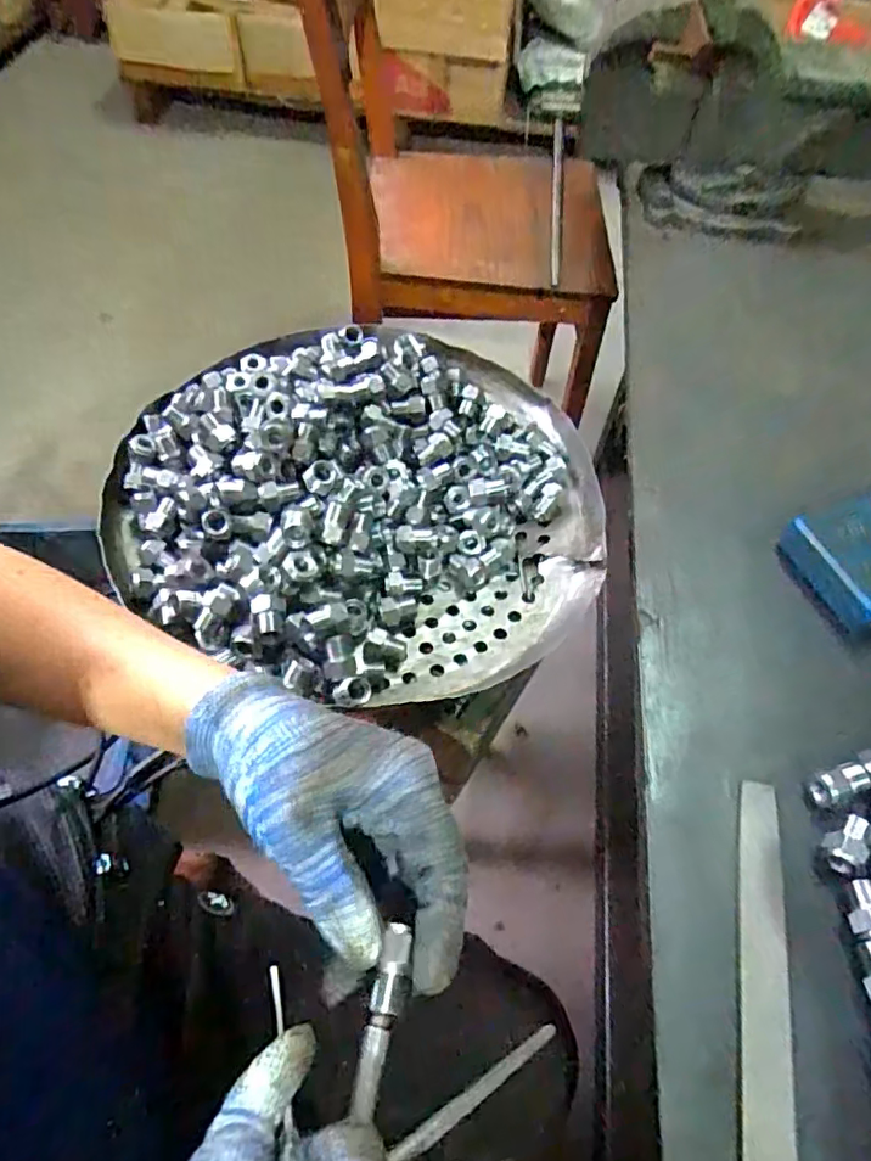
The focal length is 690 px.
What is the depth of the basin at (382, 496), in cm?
54.4
